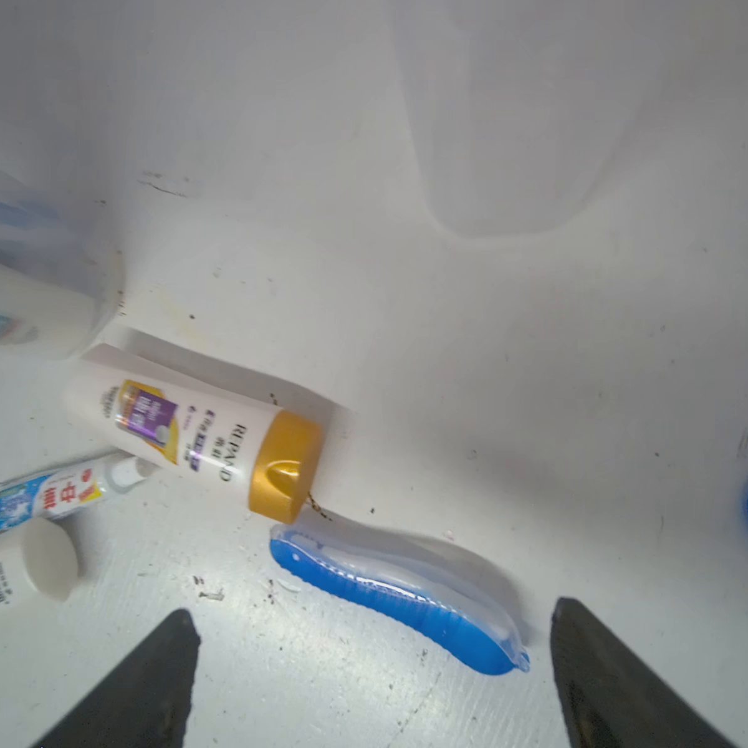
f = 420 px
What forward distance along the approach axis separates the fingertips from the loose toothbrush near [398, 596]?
The loose toothbrush near [398, 596]: 5.0 cm.
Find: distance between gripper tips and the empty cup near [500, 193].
I estimate 16.9 cm.
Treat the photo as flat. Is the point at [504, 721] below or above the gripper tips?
The point at [504, 721] appears below the gripper tips in the photo.
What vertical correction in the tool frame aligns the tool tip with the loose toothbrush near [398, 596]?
Shift 5.1 cm down.
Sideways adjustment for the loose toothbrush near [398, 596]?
1.8 cm to the right or so.
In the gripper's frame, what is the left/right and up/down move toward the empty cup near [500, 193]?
Move the gripper 6.4 cm to the right and 7.9 cm up.
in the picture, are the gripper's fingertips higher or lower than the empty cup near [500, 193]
The gripper's fingertips are lower in the picture.
